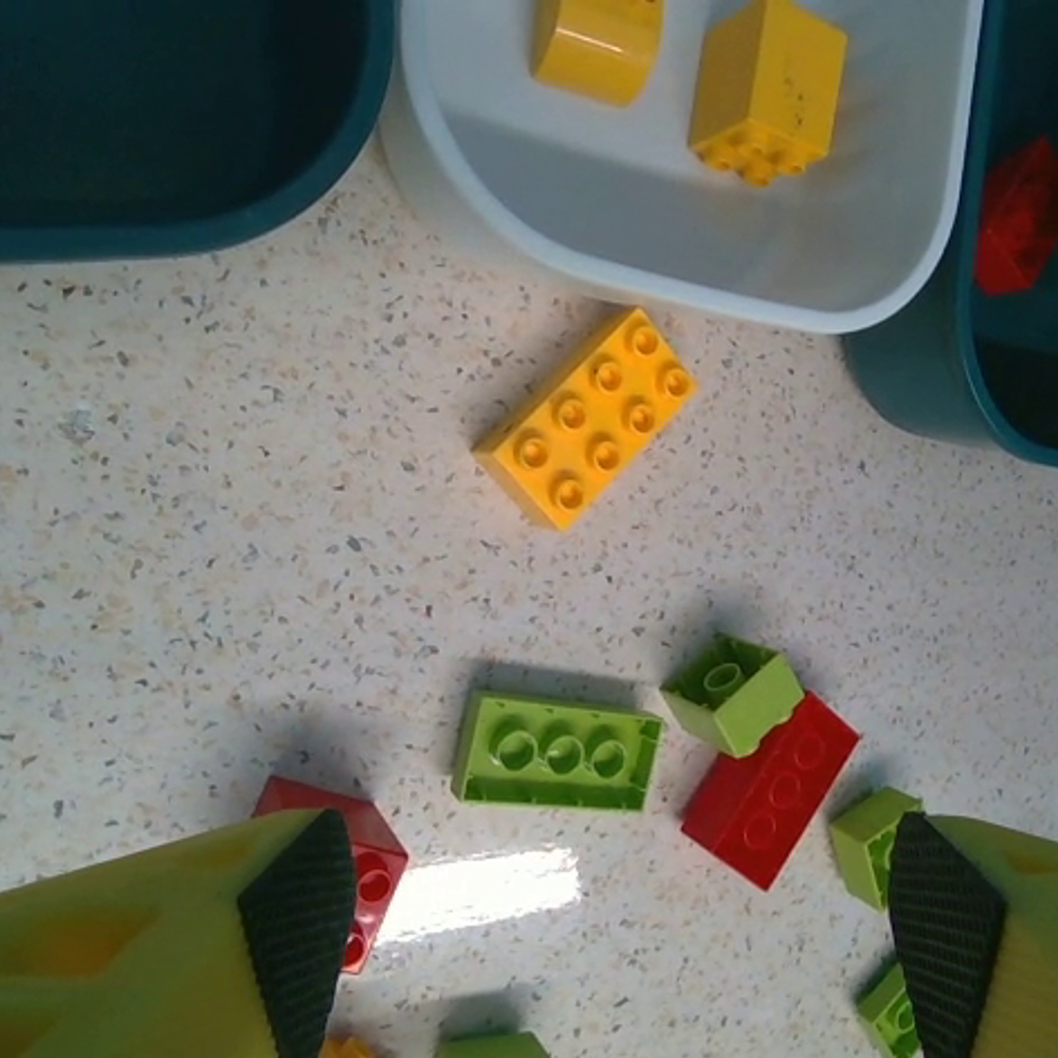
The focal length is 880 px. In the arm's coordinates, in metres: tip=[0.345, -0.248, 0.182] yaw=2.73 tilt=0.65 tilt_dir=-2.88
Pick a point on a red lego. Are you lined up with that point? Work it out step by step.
Red lego: pixel (772, 792)
Going straight down, the gripper lands at: (311, 618)
Gap right in the picture ~ 0.143 m
Gap up in the picture ~ -0.068 m
Picture right, in the arm's axes = (cos(yaw), sin(yaw)) = (cos(2.73), sin(2.73)) = (-0.916, 0.400)
Picture up, in the arm's axes = (-sin(yaw), cos(yaw)) = (-0.400, -0.916)
Move = gap right * picture right + gap up * picture up = 0.143 * (-0.916, 0.400) + (-0.068) * (-0.400, -0.916) = (-0.104, 0.119) m
Target = tip + move = (0.345, -0.248) + (-0.104, 0.119) = (0.241, -0.129) m
Length of the move = sqrt((-0.104)**2 + 0.119**2) = 0.158 m
Lined up (within 0.02 m)? 0.158 >= 0.02, so no
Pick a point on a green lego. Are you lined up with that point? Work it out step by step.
Green lego: pixel (557, 752)
Going straight down, the gripper lands at: (311, 618)
Gap right in the picture ~ 0.071 m
Gap up in the picture ~ -0.048 m
Picture right, in the arm's axes = (cos(yaw), sin(yaw)) = (cos(2.73), sin(2.73)) = (-0.916, 0.400)
Picture up, in the arm's axes = (-sin(yaw), cos(yaw)) = (-0.400, -0.916)
Move = gap right * picture right + gap up * picture up = 0.071 * (-0.916, 0.400) + (-0.048) * (-0.400, -0.916) = (-0.046, 0.072) m
Target = tip + move = (0.345, -0.248) + (-0.046, 0.072) = (0.299, -0.176) m
Length of the move = sqrt((-0.046)**2 + 0.072**2) = 0.085 m
Lined up (within 0.02 m)? 0.085 >= 0.02, so no
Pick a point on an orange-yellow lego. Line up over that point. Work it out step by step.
Orange-yellow lego: pixel (590, 418)
Going straight down, the gripper lands at: (311, 618)
Gap right in the picture ~ 0.075 m
Gap up in the picture ~ 0.055 m
Picture right, in the arm's axes = (cos(yaw), sin(yaw)) = (cos(2.73), sin(2.73)) = (-0.916, 0.400)
Picture up, in the arm's axes = (-sin(yaw), cos(yaw)) = (-0.400, -0.916)
Move = gap right * picture right + gap up * picture up = 0.075 * (-0.916, 0.400) + 0.055 * (-0.400, -0.916) = (-0.091, -0.020) m
Target = tip + move = (0.345, -0.248) + (-0.091, -0.020) = (0.254, -0.268) m
Length of the move = sqrt((-0.091)**2 + (-0.020)**2) = 0.093 m
Lined up to begin with (within 0.02 m)? 0.093 >= 0.02, so no
